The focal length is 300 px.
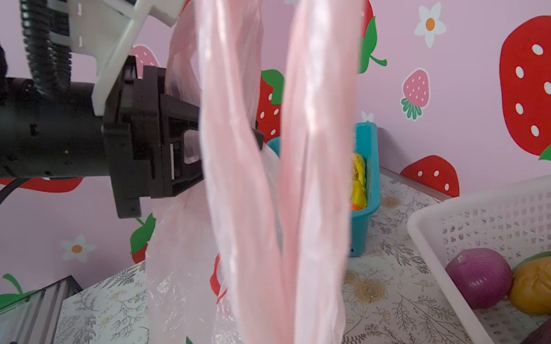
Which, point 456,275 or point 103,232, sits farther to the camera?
point 103,232

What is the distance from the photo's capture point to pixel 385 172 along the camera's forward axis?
71.4cm

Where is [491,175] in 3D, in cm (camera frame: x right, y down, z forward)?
(37.0, 0.7, 49.4)

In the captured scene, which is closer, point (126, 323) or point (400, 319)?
point (400, 319)

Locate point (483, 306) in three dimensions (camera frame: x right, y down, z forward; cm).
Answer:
(23.8, 14.4, 32.0)

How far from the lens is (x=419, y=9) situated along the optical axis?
52.9 centimetres

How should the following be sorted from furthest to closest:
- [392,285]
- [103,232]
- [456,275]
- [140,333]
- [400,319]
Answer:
[103,232]
[140,333]
[392,285]
[400,319]
[456,275]

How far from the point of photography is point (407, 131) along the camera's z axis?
641 millimetres

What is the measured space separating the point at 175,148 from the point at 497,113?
1.595ft

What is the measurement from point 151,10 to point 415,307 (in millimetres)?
411

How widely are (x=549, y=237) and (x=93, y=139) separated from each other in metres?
0.52

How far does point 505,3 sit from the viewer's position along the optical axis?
1.335 ft

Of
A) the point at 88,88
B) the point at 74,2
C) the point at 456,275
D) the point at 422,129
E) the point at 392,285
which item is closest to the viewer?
the point at 74,2

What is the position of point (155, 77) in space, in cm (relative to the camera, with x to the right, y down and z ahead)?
(-7.8, -5.8, 21.5)

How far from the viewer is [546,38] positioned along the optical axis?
375 millimetres

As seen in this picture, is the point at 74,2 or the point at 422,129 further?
the point at 422,129

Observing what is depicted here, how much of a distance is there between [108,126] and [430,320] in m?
0.40

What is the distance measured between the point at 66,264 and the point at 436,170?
0.80 m

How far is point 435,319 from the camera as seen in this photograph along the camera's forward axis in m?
0.36

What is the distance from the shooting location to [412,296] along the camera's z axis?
39.7cm

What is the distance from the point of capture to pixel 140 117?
182mm

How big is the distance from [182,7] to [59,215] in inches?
24.93

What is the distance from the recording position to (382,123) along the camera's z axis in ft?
2.32
